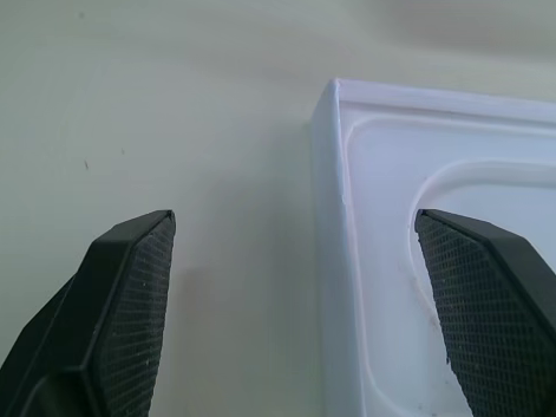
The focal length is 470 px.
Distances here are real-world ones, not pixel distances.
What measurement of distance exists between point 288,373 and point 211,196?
5.2cm

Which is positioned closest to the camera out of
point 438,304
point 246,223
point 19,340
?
point 19,340

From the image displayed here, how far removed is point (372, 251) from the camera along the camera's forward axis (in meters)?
0.127

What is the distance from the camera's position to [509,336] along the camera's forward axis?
68 millimetres

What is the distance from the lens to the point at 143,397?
2.95 inches

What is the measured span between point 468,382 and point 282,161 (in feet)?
0.267

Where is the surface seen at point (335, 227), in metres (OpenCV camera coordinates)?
(0.015, 0.005, 0.122)

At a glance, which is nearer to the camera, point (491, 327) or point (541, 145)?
point (491, 327)

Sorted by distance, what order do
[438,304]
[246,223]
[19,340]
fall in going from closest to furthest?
[19,340] < [438,304] < [246,223]

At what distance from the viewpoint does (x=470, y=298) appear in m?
0.080

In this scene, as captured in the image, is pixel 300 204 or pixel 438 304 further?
pixel 300 204

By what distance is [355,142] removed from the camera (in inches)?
5.35

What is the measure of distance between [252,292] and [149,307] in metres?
0.047

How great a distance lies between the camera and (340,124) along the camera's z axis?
12.9 centimetres

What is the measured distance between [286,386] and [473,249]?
0.196 ft

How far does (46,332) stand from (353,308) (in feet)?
0.231

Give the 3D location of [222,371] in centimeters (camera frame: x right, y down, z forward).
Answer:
(-1.3, 3.9, 11.3)

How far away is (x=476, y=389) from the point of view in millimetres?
78

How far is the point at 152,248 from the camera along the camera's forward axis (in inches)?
3.26

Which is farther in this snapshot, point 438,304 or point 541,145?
point 541,145

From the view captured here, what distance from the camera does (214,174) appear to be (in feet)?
0.445

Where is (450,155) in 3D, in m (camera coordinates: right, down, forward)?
(0.050, -0.016, 0.138)
